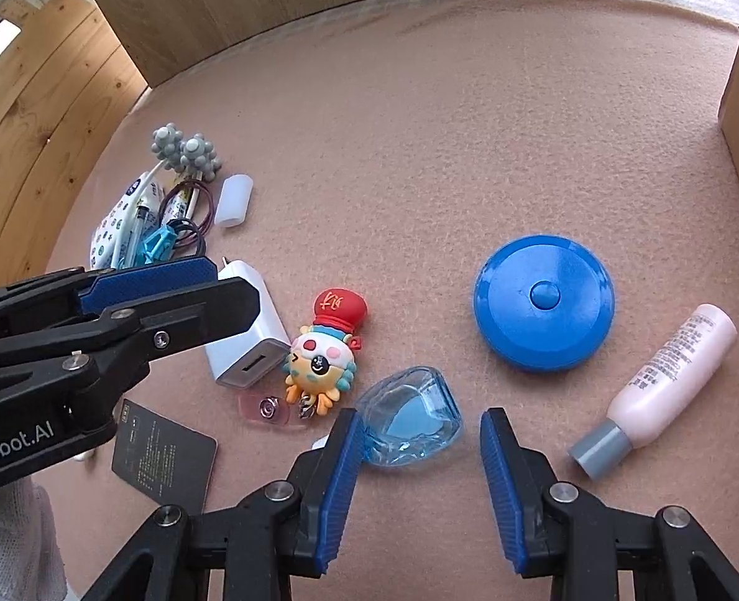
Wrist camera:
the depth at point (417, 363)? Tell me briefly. Point (417, 363) sits 14.2 cm from the camera.
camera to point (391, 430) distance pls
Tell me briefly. Seen from the camera, point (391, 430) lies at a depth of 12.0 cm.
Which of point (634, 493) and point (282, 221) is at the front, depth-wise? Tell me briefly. In the depth comparison of point (634, 493) and point (282, 221), the closer one is point (634, 493).
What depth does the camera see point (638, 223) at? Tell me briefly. Looking through the camera, point (638, 223) is about 12.5 cm away.
